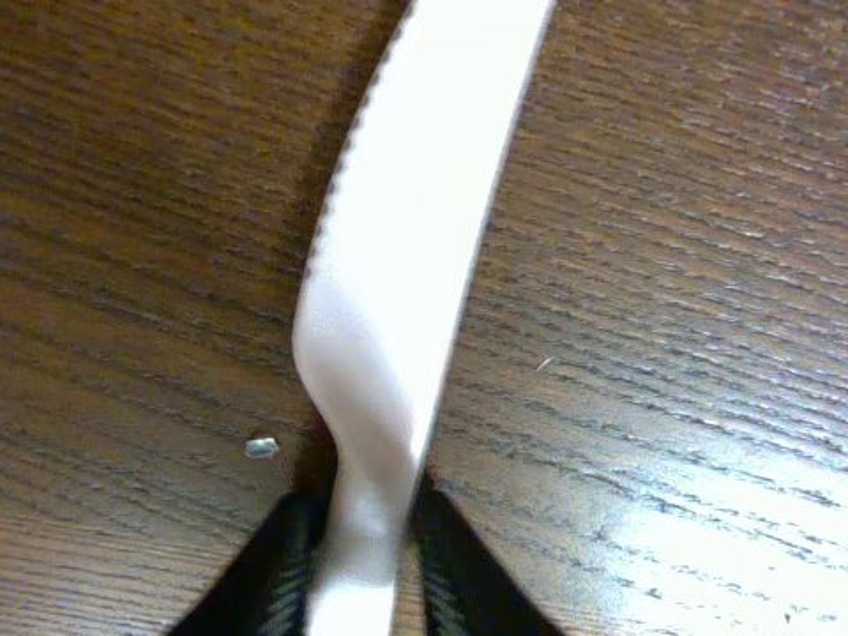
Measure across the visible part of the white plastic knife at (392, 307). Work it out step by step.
Physical size ~ 2.3 cm
Edges: (302, 284), (456, 324)
Apparent size = sqrt((456 - 302)**2 + (324 - 284)**2) = 159 px
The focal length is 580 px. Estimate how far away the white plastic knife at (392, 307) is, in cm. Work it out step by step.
Depth = focal length * physical size / apparent size = 580 * 2.3 / 159 = 8.4 cm
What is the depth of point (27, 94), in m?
0.078
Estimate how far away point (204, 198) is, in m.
0.081
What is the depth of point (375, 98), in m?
0.075
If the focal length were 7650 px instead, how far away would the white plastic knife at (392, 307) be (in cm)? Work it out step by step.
Depth = focal length * physical size / apparent size = 7650 * 2.3 / 159 = 110.7 cm
